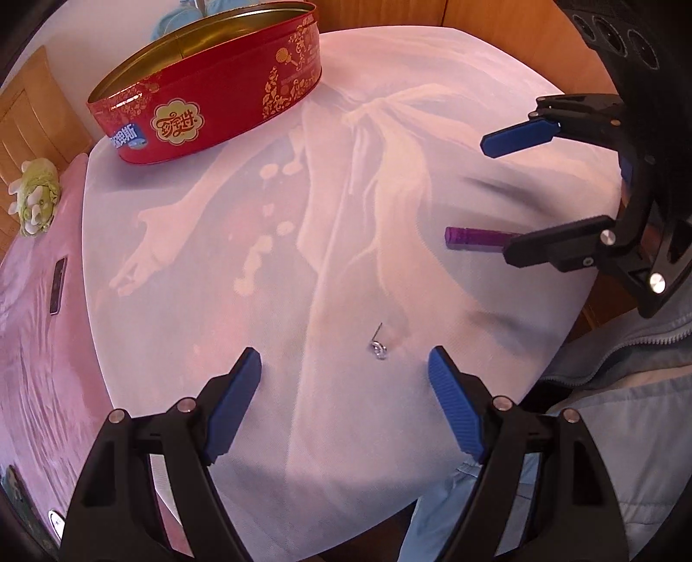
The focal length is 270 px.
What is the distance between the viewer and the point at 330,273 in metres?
0.142

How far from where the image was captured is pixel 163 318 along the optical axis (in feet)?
0.428

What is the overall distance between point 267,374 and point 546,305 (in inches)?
6.85

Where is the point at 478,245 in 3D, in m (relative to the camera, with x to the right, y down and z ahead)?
(0.085, -0.024, 0.150)

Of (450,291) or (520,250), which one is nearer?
(520,250)

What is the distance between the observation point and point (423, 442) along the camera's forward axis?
0.363 feet

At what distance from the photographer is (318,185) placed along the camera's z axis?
0.163m

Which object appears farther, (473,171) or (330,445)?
(473,171)

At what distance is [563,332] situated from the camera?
129 mm

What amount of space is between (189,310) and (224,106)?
5.96 inches

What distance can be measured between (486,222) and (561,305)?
0.080 m

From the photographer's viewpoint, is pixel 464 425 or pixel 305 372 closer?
pixel 464 425

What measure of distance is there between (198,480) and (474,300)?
0.148m

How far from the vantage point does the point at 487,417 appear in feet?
0.218

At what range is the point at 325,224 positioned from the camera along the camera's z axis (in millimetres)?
153

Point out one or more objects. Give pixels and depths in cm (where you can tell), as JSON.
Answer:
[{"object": "small silver earring", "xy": [377, 343], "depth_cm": 12.9}, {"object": "dark phone", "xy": [57, 285]}, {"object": "bench", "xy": [354, 432], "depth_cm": 11.3}, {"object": "green plush toy", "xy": [36, 196]}, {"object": "red tin", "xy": [208, 99], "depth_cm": 14.1}]

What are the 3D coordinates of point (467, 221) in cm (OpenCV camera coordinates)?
(8.1, -4.0, 15.6)

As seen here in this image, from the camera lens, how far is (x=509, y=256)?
3.83 inches
